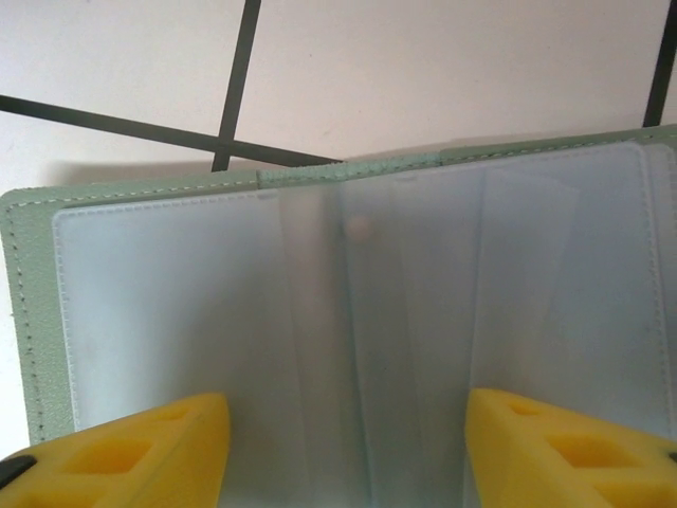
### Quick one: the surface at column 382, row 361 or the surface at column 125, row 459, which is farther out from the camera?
The surface at column 382, row 361.

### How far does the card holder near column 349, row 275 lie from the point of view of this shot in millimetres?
100 mm.

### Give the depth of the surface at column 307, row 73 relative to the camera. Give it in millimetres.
102 mm.

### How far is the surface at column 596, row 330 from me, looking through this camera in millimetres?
100 mm.

